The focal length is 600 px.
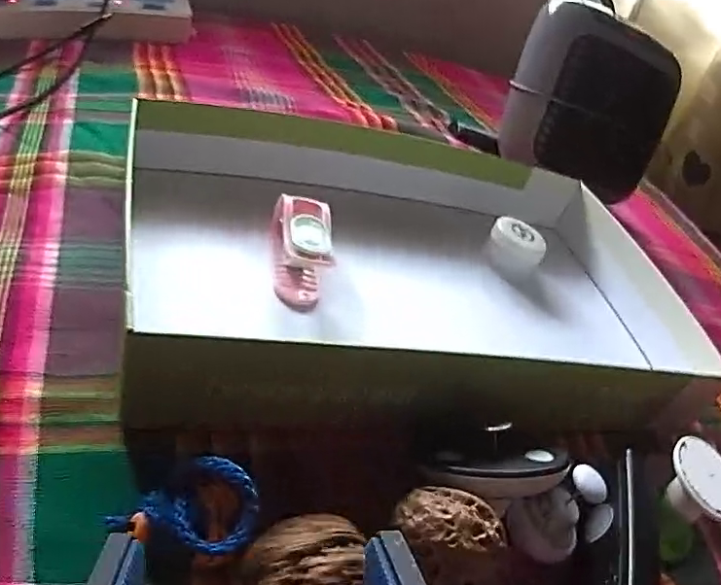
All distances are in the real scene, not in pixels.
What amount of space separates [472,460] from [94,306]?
0.125 m

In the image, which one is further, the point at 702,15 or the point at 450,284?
the point at 702,15

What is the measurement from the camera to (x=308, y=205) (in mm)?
228

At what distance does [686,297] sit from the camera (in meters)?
0.363

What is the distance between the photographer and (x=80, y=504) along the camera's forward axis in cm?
12.7

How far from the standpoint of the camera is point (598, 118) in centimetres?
36.5

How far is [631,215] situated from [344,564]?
416mm

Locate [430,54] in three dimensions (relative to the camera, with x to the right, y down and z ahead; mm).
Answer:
(91, -285, 676)

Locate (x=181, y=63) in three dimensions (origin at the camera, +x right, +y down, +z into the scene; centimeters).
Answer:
(-11.5, -16.2, 38.0)

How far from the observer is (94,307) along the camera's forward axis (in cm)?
18.0

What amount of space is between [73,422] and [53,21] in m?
0.355

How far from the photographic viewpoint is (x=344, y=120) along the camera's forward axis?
365 millimetres

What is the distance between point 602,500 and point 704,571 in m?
0.083

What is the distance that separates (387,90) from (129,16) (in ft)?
0.670

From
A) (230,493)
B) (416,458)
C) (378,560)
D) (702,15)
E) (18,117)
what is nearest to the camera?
(378,560)

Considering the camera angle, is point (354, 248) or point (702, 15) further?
point (702, 15)

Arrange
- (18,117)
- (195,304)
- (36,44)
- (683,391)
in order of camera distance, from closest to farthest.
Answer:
(195,304), (683,391), (18,117), (36,44)

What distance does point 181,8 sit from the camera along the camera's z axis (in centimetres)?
41.9

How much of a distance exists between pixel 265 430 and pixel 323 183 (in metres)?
0.152

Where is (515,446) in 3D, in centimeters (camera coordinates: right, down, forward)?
(4.6, 4.3, 16.5)

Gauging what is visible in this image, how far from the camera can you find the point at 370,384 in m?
0.158

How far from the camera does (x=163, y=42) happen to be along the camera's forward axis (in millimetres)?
408
